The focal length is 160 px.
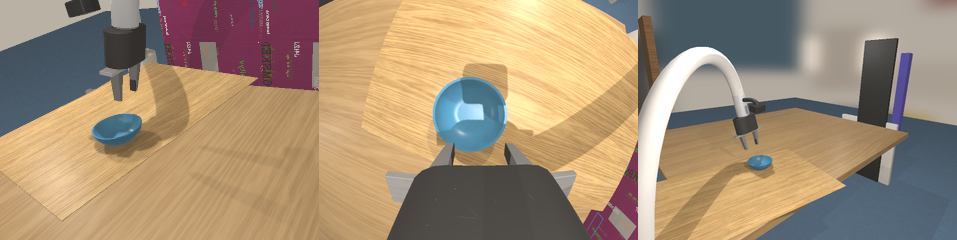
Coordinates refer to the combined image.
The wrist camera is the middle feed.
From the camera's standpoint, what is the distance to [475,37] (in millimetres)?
205

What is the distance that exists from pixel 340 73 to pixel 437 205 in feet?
1.092

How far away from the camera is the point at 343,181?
0.251m

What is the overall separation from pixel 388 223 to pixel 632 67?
582 millimetres

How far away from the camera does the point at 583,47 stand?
19.7 centimetres

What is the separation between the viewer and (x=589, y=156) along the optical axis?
0.708 ft

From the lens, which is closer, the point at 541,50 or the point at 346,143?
the point at 541,50

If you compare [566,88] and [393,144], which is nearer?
[566,88]

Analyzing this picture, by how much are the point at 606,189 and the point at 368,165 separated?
45.7cm

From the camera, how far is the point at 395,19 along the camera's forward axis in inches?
8.09

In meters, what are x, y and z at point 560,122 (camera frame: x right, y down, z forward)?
(0.120, 0.004, 0.213)

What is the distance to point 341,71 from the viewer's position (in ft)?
0.726

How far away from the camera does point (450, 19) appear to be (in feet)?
0.665

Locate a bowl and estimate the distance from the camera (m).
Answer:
(470, 113), 0.214 m

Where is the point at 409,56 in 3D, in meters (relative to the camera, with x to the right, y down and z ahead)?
(-0.101, -0.096, 0.212)

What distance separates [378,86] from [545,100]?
0.257 meters

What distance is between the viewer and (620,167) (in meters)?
0.215
